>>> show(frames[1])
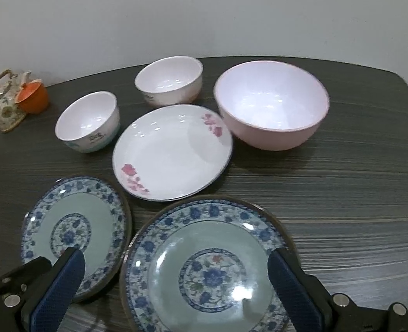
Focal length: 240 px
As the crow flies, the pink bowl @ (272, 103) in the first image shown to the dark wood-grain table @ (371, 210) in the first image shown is 22.4 centimetres.
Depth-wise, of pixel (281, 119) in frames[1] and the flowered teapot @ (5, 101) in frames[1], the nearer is pixel (281, 119) in frames[1].
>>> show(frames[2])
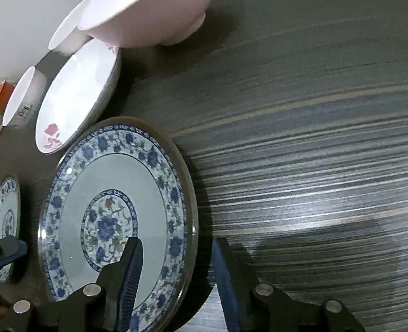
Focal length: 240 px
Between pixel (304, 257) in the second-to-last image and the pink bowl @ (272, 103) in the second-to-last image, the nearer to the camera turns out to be pixel (304, 257) in the second-to-last image.
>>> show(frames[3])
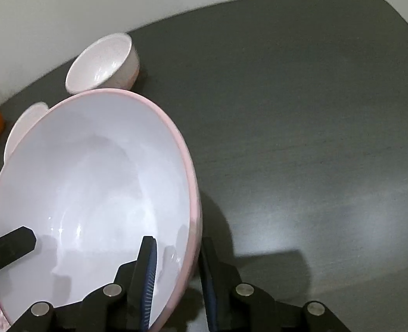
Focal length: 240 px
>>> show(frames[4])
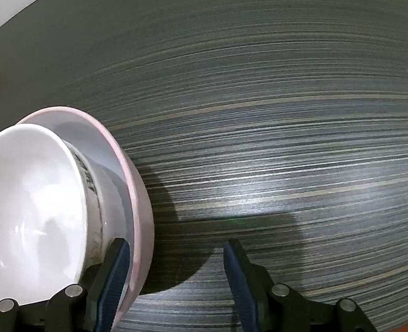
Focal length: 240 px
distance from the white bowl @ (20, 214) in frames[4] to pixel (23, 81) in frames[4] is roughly 21.6 centimetres
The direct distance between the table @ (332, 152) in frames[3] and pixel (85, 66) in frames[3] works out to 35.8 centimetres.
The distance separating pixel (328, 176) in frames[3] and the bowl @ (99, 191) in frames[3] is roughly 21.1 centimetres.
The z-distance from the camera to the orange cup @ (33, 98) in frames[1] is 47.0 centimetres.
